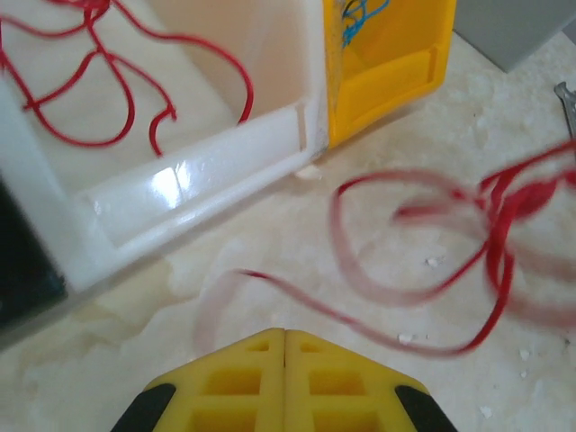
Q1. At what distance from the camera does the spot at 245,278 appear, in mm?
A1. 160mm

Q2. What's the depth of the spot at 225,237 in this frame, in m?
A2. 0.165m

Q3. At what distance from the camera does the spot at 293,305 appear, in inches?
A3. 6.4in

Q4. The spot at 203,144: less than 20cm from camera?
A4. Yes

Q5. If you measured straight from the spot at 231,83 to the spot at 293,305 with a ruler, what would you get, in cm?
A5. 11.6cm

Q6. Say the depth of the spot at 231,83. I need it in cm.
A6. 18.2cm

